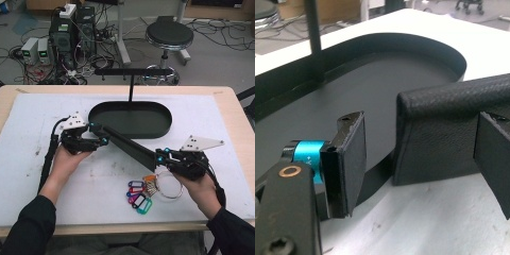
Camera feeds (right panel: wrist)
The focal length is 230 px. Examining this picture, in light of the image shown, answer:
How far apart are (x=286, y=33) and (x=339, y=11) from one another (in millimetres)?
559

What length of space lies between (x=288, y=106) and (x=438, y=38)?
0.298 metres

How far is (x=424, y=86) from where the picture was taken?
27.7 centimetres

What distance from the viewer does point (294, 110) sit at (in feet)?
0.756

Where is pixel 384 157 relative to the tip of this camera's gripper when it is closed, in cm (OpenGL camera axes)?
(-1.8, -1.3, -3.5)

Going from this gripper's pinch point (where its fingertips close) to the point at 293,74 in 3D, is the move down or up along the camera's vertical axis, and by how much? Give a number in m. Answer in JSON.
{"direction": "up", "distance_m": 0.063}

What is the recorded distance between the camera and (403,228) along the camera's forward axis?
0.143 m

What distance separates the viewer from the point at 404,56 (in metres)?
0.333

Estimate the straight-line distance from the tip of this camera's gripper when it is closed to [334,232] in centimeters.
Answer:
8.1

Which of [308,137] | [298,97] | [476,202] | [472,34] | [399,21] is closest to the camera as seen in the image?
[476,202]

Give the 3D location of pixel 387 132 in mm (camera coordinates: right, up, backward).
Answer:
(5, -4, -211)

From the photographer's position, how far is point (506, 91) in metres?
0.099

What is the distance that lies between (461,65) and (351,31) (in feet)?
0.867

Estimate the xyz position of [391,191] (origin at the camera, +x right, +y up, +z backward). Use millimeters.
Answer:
(7, -45, -163)

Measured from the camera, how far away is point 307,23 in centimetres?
23.0

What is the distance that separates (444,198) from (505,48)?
342 mm

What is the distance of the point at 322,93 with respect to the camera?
25.5 centimetres

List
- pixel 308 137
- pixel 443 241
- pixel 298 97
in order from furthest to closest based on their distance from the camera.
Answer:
pixel 298 97 → pixel 308 137 → pixel 443 241

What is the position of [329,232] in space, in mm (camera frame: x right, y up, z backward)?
(-31, -63, -141)

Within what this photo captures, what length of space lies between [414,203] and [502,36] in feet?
1.403

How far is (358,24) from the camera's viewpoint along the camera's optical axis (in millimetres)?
492

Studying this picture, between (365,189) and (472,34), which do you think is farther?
(472,34)

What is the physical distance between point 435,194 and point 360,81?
0.551 ft

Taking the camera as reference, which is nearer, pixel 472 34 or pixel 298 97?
pixel 298 97

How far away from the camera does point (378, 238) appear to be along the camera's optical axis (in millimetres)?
139

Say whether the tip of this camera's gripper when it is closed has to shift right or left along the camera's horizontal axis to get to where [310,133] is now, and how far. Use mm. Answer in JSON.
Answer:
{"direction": "left", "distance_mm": 82}

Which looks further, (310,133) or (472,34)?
(472,34)
